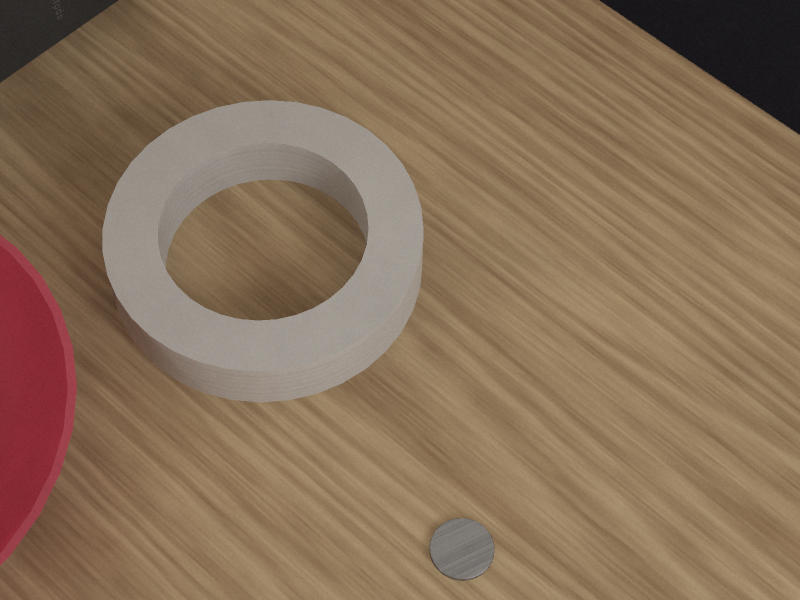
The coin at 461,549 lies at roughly 53 centimetres from the camera.
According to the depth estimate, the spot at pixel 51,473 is 50 centimetres from the camera.
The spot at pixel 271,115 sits 60 centimetres from the camera.
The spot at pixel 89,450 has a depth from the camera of 55 centimetres.
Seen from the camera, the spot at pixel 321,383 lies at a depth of 56 centimetres.
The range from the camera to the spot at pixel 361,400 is 56 centimetres.
